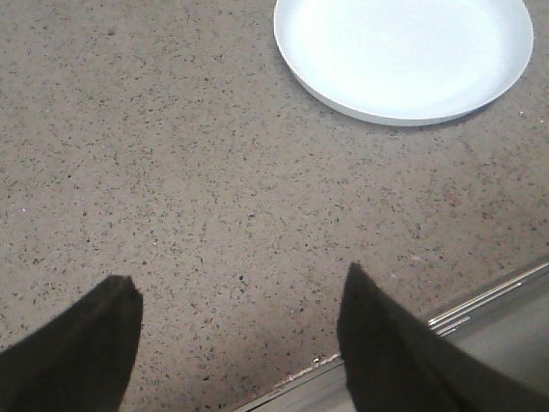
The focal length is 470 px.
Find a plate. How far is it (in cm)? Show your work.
Position in the image: (393, 59)
Opposite edges: (285, 59), (529, 59)
Size in the image = 529 − 285 = 244 px
Real size ≈ 16.5 cm
Depth = focal length × real size ÷ size in the image = 470 × 16.5 ÷ 244 = 31.8 cm
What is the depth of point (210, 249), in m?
0.291
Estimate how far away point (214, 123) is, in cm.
33.5
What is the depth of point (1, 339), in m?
0.272
